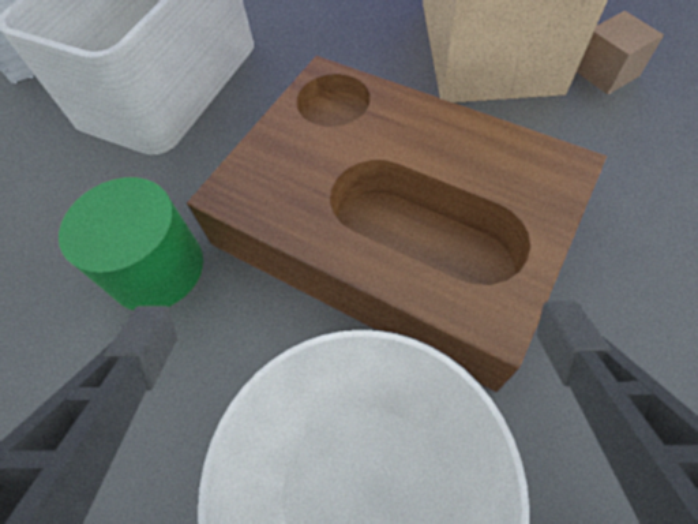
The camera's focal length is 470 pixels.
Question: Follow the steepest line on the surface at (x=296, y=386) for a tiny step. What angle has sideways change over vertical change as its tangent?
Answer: 21°

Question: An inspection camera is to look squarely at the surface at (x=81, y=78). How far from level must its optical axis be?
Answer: 0°

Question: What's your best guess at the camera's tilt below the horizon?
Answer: 61°

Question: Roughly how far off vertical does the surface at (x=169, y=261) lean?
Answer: 0°

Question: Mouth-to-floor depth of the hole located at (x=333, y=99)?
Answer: 0.9 centimetres

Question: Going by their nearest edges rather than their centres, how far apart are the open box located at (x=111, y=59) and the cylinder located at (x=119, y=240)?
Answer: 4.3 centimetres

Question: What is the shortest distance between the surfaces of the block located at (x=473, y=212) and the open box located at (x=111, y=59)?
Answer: 5.0 centimetres

